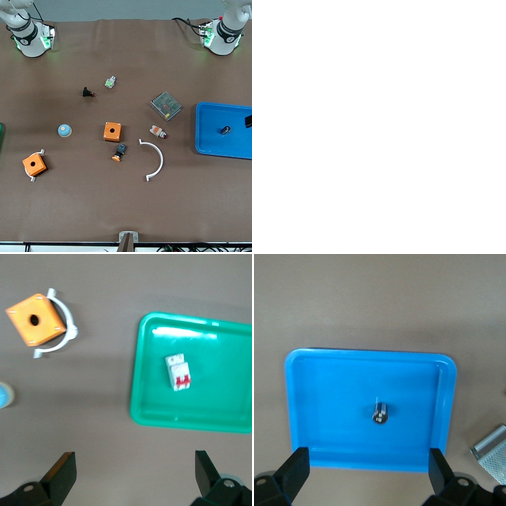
Under 100 millimeters from my fingertips to the breaker located at (x=178, y=372)? (Y/N)
N
